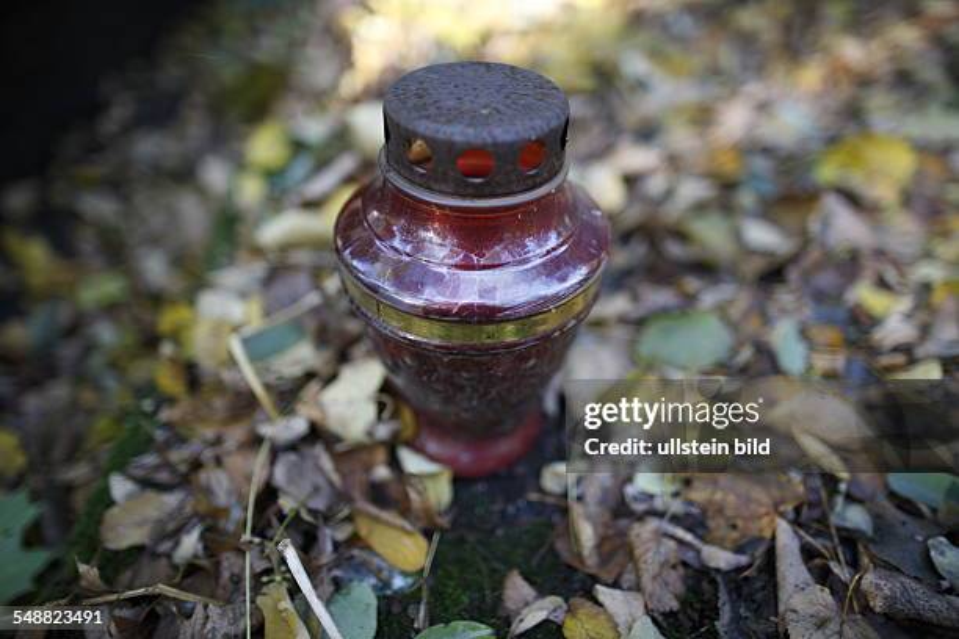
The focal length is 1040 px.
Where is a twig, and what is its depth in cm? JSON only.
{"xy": [151, 594], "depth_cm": 43.0}
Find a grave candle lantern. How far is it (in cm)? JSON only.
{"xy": [474, 254], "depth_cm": 39.1}
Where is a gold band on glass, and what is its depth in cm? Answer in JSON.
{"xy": [469, 329], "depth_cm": 39.3}
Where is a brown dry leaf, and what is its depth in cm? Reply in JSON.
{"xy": [741, 505], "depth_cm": 46.0}
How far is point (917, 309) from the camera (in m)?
0.540
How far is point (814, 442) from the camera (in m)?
0.473
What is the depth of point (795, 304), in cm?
56.1
